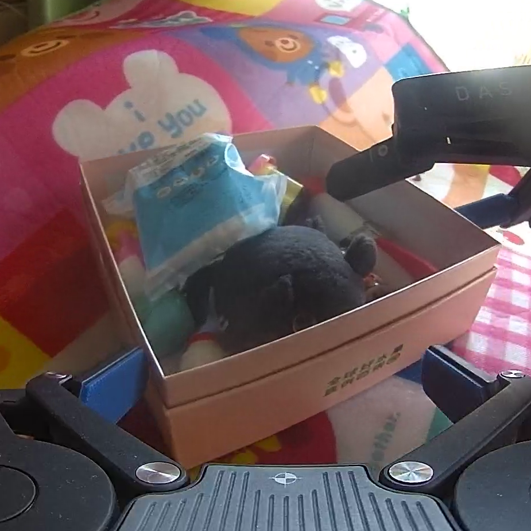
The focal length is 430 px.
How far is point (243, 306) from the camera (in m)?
0.200
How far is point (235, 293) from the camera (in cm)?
20.1
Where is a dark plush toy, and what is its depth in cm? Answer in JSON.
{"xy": [280, 280], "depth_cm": 19.6}
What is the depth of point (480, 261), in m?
0.215
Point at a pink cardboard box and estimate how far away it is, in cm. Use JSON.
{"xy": [210, 410], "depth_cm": 15.3}
